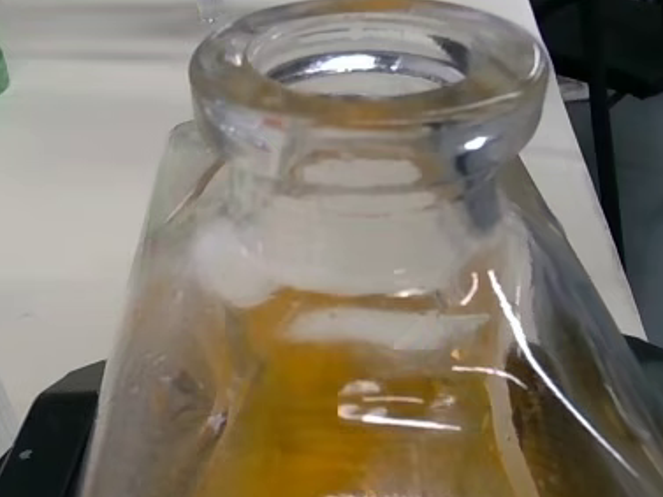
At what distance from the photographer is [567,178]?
0.975 ft

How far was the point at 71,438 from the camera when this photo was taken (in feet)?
0.204

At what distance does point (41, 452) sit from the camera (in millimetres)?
61

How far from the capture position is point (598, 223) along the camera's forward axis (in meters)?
0.256

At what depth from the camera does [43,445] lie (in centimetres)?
6.1

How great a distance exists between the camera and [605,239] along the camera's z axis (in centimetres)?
24.0
